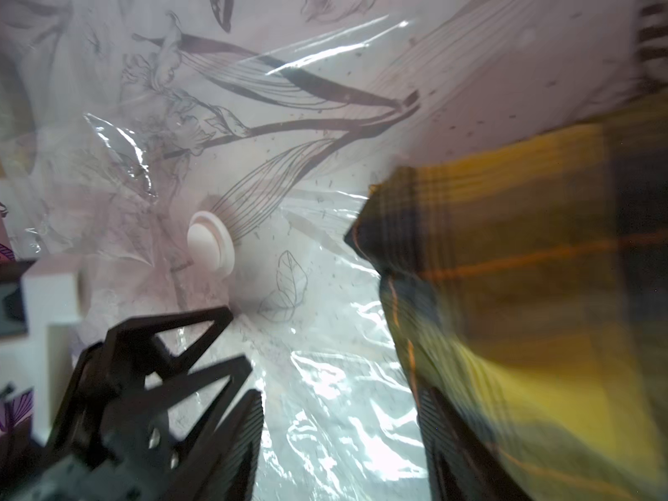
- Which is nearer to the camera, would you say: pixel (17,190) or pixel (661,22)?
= pixel (661,22)
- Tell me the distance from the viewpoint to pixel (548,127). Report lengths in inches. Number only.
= 5.0
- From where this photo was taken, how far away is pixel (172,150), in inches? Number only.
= 9.7
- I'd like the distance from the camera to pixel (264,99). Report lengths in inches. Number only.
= 7.6
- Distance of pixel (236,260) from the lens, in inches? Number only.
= 9.4
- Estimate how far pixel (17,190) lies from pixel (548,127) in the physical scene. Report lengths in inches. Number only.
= 24.4
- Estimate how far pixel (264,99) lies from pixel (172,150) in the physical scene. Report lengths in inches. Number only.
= 4.2
